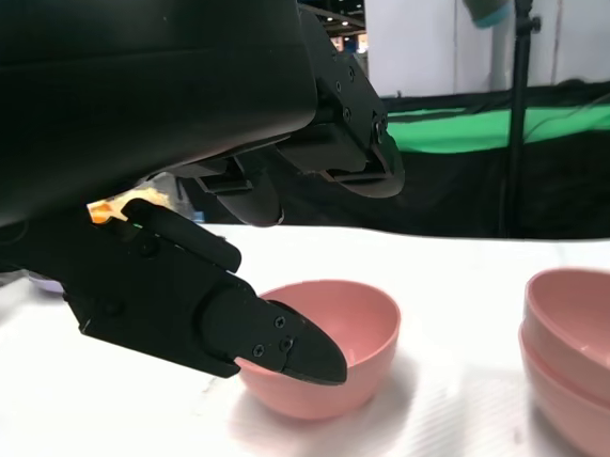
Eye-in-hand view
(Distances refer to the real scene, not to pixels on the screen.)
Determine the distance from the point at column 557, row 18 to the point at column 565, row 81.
0.767 m.
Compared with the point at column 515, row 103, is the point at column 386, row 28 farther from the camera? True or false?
True.
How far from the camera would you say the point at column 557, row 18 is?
1.611 m.
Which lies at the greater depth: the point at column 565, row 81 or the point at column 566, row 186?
The point at column 565, row 81.
